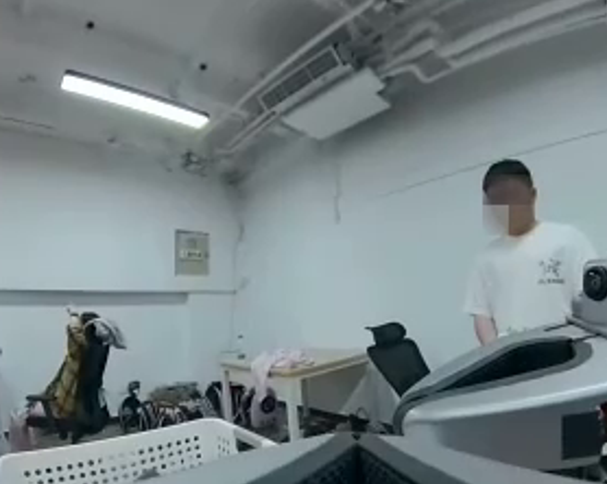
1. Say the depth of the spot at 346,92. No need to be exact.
Approximately 272cm
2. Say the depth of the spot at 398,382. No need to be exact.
Approximately 198cm
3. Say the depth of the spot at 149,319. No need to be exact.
Approximately 383cm
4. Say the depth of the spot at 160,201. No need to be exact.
Approximately 416cm
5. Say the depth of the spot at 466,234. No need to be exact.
Approximately 242cm
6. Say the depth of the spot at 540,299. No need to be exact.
Approximately 99cm
